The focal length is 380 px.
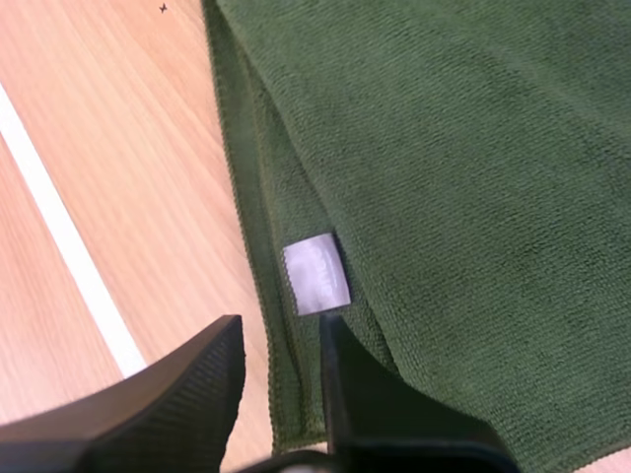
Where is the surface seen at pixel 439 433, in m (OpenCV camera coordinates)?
(0.017, 0.029, 0.055)

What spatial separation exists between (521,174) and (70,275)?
0.707 ft

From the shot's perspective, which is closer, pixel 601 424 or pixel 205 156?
pixel 601 424

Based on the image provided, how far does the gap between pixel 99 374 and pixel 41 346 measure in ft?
0.108

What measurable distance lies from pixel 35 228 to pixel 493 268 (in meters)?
0.221

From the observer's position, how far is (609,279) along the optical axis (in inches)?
6.01

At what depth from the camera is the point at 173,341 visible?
177 mm

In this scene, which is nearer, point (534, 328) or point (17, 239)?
point (534, 328)

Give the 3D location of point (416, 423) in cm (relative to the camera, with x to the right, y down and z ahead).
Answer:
(1.4, 2.9, 5.8)

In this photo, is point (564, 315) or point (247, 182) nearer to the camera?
point (564, 315)

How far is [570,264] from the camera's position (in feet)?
0.505

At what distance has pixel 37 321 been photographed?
18.5cm

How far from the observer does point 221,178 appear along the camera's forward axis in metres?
0.189

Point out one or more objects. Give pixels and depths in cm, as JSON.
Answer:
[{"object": "white tag", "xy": [315, 275], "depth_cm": 16.0}]

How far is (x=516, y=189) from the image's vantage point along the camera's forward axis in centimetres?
16.1

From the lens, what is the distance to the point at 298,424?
0.501 feet

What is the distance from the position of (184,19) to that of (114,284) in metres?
0.146

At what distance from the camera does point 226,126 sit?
18.7 centimetres
